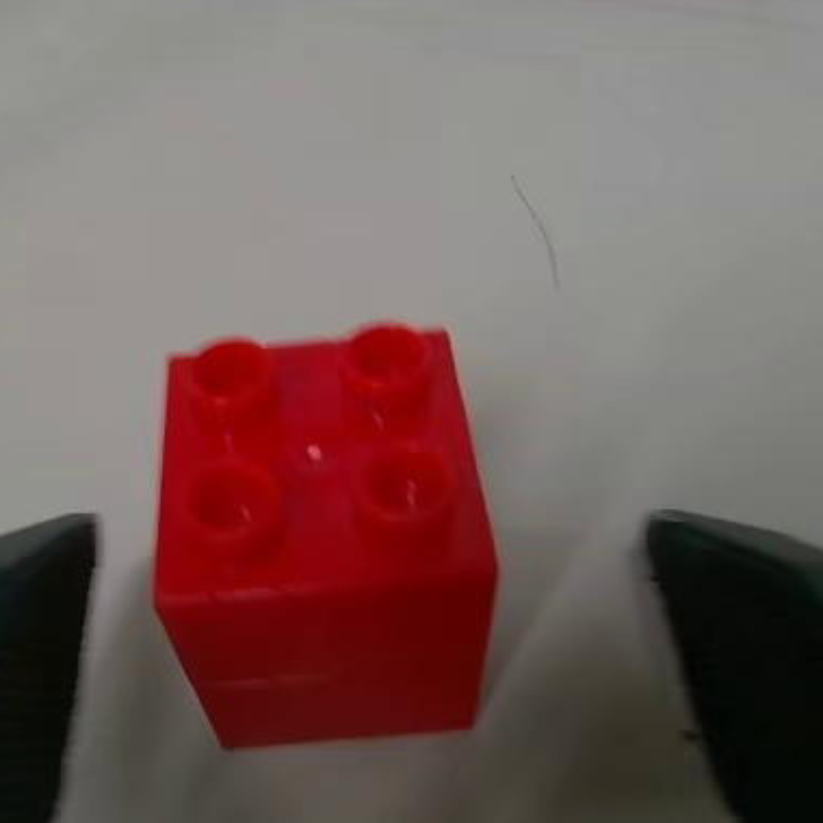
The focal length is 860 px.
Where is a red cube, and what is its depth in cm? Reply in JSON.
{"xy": [325, 559], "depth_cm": 7.4}
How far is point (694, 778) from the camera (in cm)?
8.5
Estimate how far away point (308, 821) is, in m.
0.09
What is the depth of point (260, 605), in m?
0.07
